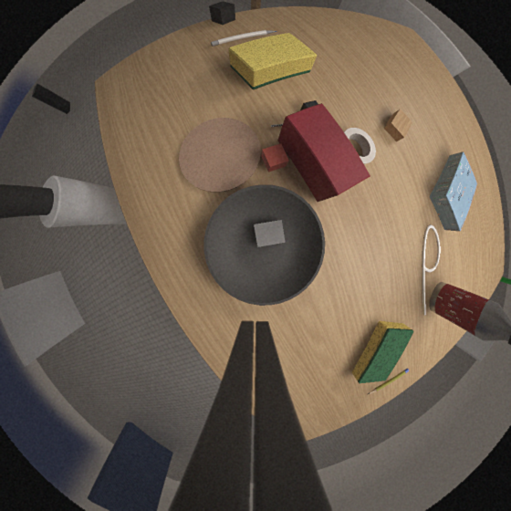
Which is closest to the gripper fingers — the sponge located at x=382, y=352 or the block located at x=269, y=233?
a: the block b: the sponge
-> a
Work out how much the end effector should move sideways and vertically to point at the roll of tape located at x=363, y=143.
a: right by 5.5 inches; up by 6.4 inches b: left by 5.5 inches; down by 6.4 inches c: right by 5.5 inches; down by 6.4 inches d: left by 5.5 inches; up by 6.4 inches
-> a
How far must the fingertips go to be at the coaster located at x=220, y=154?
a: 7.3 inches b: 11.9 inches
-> a
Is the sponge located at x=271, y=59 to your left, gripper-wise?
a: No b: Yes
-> a
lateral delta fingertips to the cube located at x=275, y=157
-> Right by 0.8 inches
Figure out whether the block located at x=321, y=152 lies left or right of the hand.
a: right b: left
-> a
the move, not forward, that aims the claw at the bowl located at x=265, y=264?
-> Right by 0.4 inches; up by 0.3 inches
